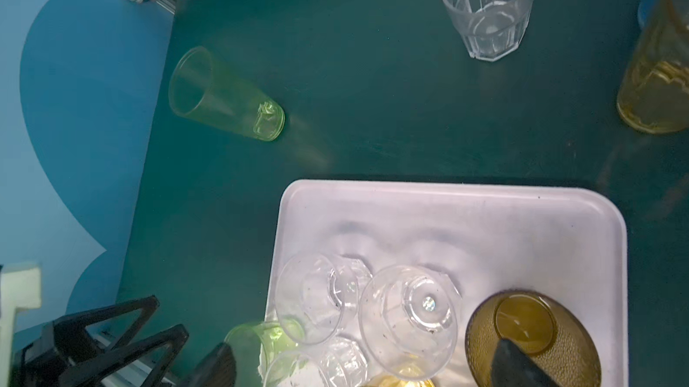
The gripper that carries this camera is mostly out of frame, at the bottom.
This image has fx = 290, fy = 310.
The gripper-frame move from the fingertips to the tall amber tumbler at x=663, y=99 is 22.5 cm to the right, 5.2 cm up and 16.0 cm forward.
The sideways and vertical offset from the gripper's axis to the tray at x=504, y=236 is 14.9 cm to the right and 7.7 cm down.
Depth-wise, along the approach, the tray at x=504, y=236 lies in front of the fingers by 18.6 cm.
